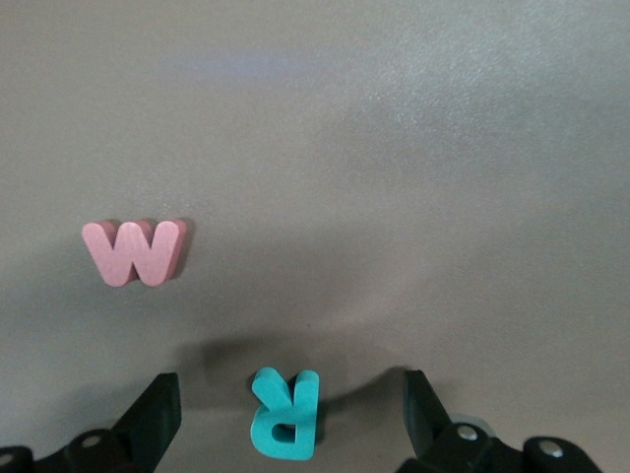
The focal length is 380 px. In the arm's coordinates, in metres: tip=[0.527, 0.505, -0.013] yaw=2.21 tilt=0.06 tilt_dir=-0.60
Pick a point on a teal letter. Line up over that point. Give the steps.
Teal letter: pixel (285, 421)
Where the gripper would land: (292, 376)
Gap right in the image ≈ 0.000 m
Gap up in the image ≈ -0.009 m
Image right, in the arm's axes = (cos(yaw), sin(yaw)) = (cos(2.21), sin(2.21)) = (-0.597, 0.803)
Image up, in the arm's axes = (-sin(yaw), cos(yaw)) = (-0.803, -0.597)
Move = gap right * image right + gap up * image up = 0.000 * (-0.597, 0.803) + (-0.009) * (-0.803, -0.597) = (0.007, 0.005) m
Target = tip + move = (0.527, 0.505) + (0.007, 0.005) = (0.534, 0.510) m
Distance to move = sqrt(0.007^2 + 0.005^2) = 0.009 m
Lined up to begin with (within 0.02 m)? 0.009 < 0.02, so yes
